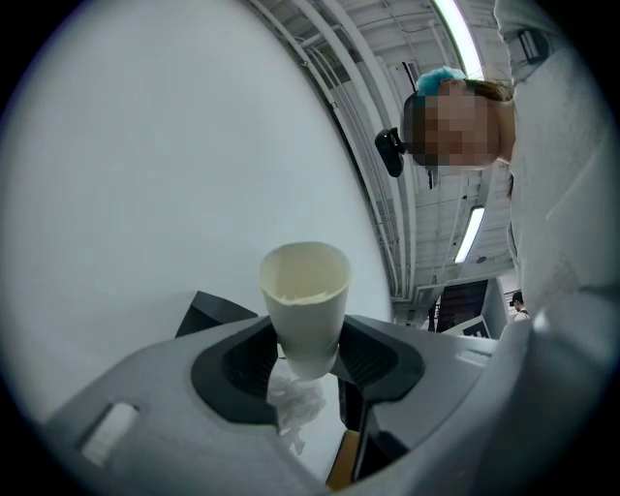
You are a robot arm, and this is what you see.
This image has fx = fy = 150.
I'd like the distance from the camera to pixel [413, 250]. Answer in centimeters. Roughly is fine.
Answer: 210cm
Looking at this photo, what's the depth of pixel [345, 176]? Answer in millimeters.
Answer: 1000mm
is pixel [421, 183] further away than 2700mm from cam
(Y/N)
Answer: N
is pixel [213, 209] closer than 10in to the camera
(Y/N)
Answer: Y
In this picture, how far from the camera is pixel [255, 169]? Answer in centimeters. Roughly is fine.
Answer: 28cm
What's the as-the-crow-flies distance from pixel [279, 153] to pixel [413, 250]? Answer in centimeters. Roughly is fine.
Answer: 253cm
